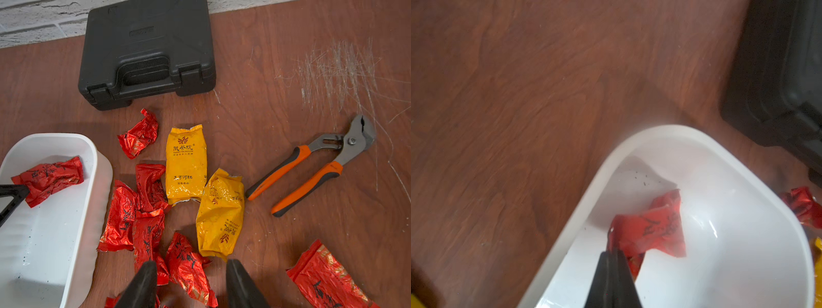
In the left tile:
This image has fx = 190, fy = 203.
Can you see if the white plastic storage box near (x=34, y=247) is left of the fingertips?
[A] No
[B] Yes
[B] Yes
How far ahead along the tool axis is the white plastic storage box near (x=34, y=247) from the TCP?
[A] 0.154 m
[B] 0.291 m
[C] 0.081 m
[A] 0.154 m
